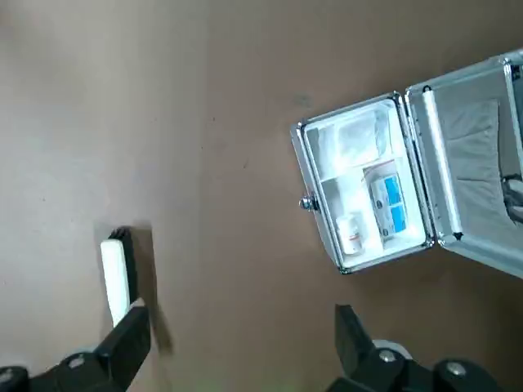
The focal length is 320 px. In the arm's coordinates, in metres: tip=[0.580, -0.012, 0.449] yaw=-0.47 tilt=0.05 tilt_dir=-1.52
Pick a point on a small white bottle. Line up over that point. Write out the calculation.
Small white bottle: at (346, 222)
Spot straight below the gripper: (252, 189)
Offset right in the image ≈ 0.148 m
Offset up in the image ≈ -0.042 m
Image right, in the arm's axes = (cos(yaw), sin(yaw)) = (cos(-0.47), sin(-0.47)) = (0.892, -0.453)
Image up, in the arm's axes = (-sin(yaw), cos(yaw)) = (0.453, 0.892)
Move = offset right * image right + offset up * image up = 0.148 * (0.892, -0.453) + (-0.042) * (0.453, 0.892) = (0.113, -0.105) m
Goal = tip + move = (0.580, -0.012) + (0.113, -0.105) = (0.693, -0.117) m
Distance to move = sqrt(0.113^2 + (-0.105)^2) = 0.154 m
Lined up to begin with (within 0.02 m)? 0.154 >= 0.02, so no
